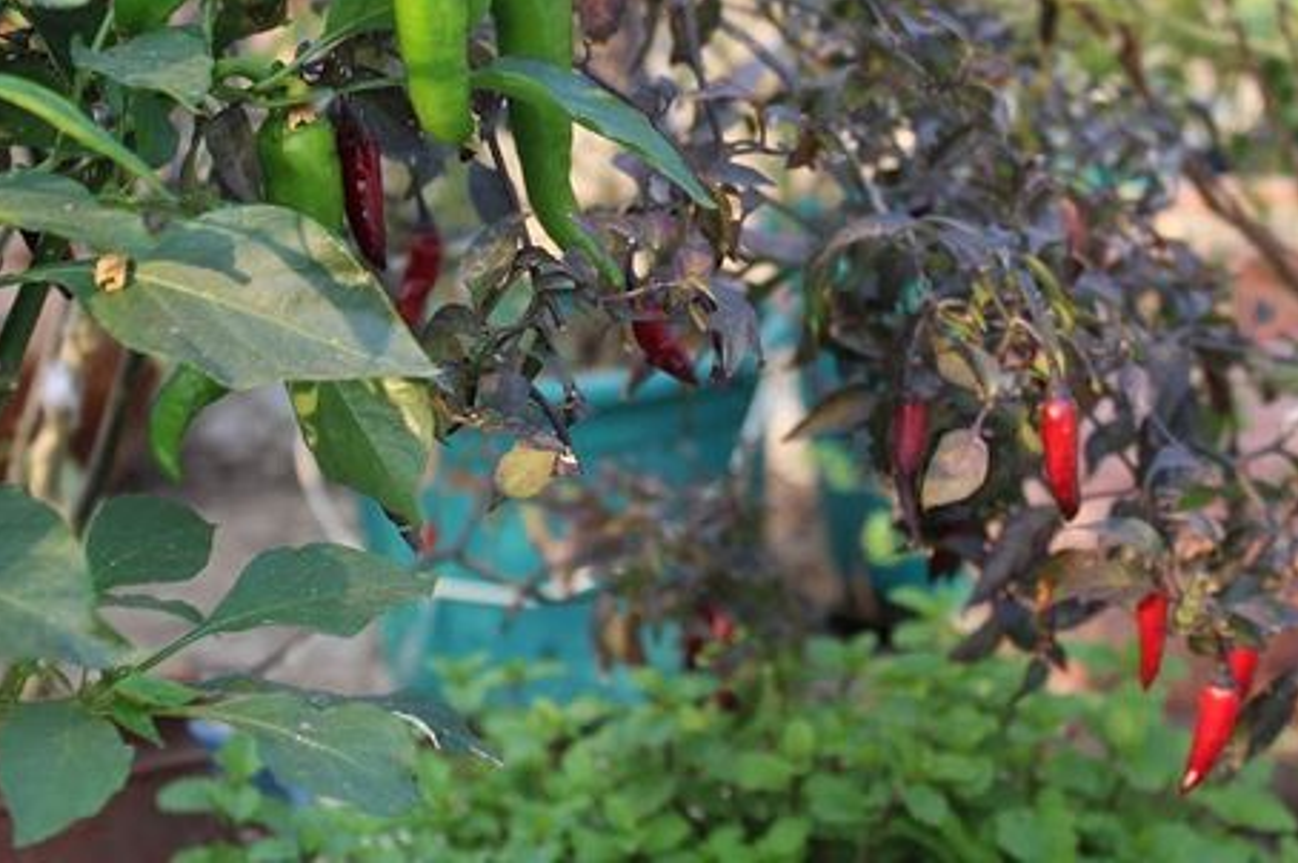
- Is the red chili pepper near column 361, row 187 set back farther from the camera than the blue plastic pot near column 507, row 530?
A: Yes
B: No
- B
- At what distance from the camera does the point at column 1022, row 498 appear?
A: 16.1ft
B: 8.4ft
C: 4.3ft
- C
- the camera and the point at column 870, row 130 less than 3ft apart?
A: No
B: Yes
- A
- When you look at this photo, can you tell me which of the two, the point at column 967, row 407 or the point at column 298, row 135, is positioned farther away from the camera that took it?
A: the point at column 967, row 407
B: the point at column 298, row 135
- A
- How far is the red chili pepper near column 361, row 187 located from the blue plastic pot near column 507, row 530?
A: 1.8ft
B: 7.6ft
C: 15.8ft
D: 3.7ft
- D
